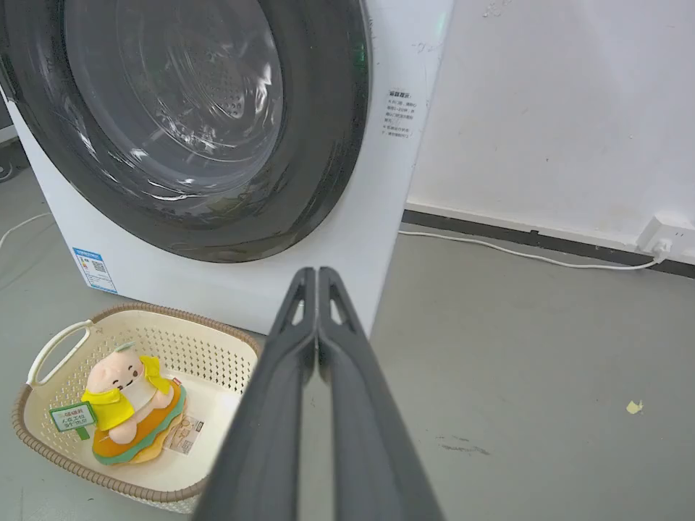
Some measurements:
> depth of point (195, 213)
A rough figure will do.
19 in
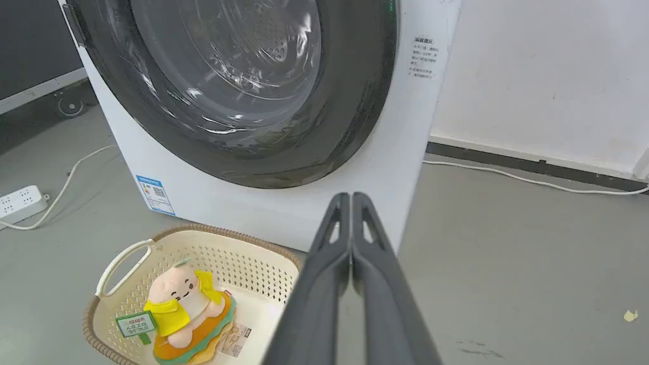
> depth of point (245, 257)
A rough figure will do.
23 in
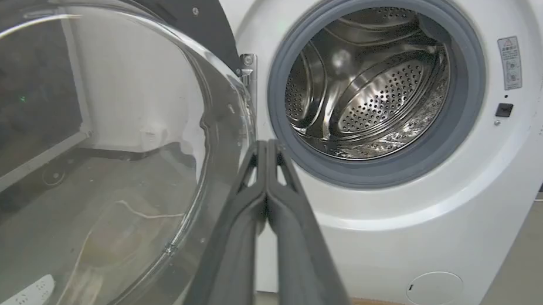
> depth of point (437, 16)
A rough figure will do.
15 in
